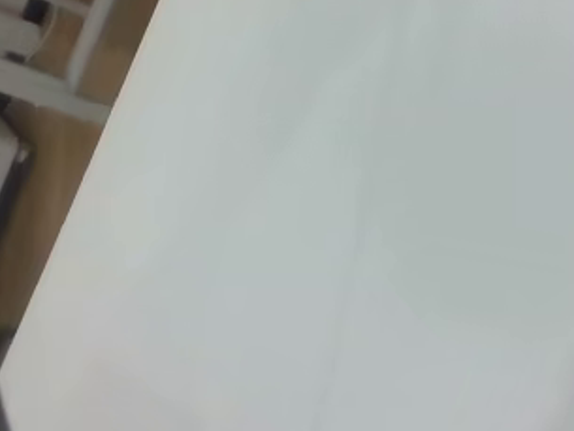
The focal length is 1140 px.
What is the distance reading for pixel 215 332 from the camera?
0.618m

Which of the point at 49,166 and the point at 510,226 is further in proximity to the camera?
the point at 49,166

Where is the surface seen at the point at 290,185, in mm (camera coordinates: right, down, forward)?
(2, -16, 591)

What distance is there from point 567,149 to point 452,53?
0.090 meters

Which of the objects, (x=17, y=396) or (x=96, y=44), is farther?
(x=96, y=44)

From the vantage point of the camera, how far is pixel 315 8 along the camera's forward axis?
612 mm

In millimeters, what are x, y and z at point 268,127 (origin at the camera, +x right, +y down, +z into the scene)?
(-10, -48, 622)

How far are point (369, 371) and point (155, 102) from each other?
0.971 ft

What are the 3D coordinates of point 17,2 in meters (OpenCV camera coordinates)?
(-0.680, -0.539, 2.925)

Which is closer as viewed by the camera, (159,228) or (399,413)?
(399,413)

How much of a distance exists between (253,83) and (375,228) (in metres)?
0.154

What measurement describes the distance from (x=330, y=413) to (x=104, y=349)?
0.767ft

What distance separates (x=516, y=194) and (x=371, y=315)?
3.68 inches

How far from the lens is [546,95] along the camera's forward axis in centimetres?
46.3

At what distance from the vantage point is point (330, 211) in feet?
1.834

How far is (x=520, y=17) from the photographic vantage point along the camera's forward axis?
0.487 m

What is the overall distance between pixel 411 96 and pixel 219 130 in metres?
0.165

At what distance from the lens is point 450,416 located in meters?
0.462

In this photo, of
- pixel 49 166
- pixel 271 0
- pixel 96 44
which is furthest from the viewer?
pixel 49 166

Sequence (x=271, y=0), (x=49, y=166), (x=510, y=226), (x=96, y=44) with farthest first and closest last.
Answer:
(x=49, y=166)
(x=96, y=44)
(x=271, y=0)
(x=510, y=226)

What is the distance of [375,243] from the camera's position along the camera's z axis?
526 mm

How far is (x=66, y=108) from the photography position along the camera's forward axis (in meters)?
1.641

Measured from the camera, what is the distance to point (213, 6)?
0.704 meters
